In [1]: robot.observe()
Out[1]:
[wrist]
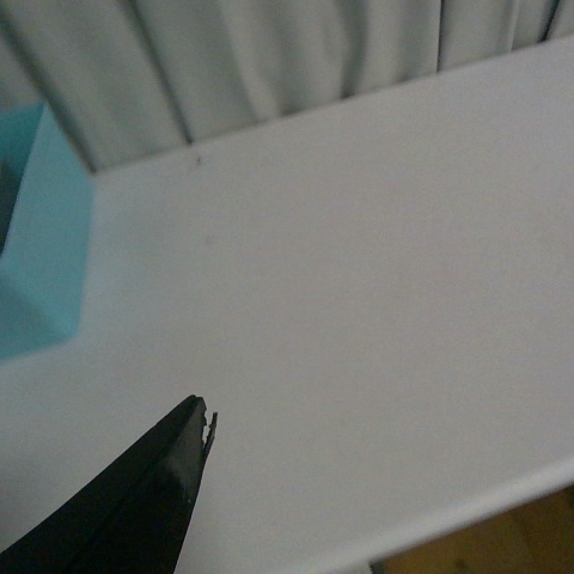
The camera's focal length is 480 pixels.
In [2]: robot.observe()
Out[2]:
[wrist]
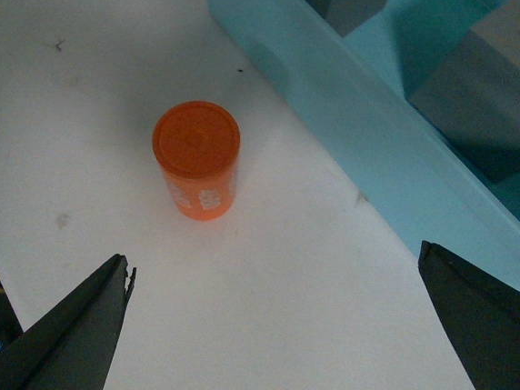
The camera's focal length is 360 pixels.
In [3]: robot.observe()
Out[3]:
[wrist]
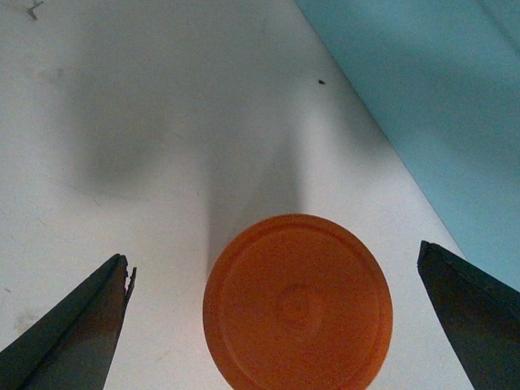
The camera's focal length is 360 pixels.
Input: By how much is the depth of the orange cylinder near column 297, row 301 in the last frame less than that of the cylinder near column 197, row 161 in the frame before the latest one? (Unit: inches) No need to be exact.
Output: 4 in
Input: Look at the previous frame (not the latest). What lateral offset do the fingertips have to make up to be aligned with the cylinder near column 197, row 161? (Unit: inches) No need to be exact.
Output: left 1 in
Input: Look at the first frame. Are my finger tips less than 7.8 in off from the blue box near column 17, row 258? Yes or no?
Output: no
